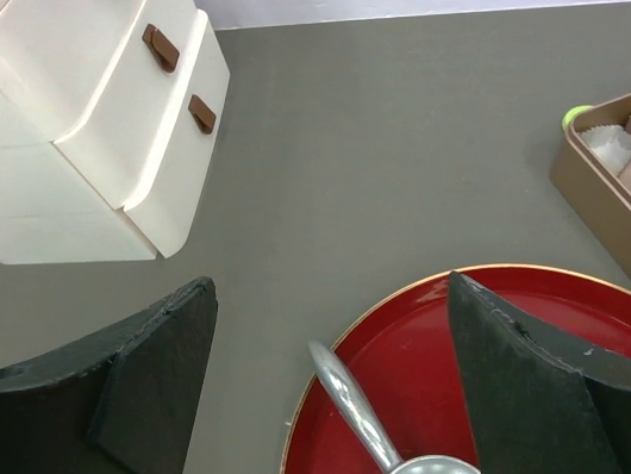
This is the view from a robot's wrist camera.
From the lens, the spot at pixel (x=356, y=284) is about 38 cm away.
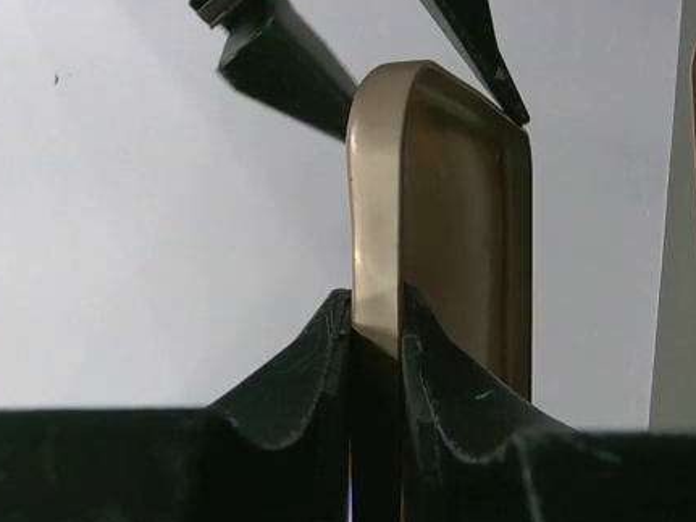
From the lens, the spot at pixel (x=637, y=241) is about 66 cm away.
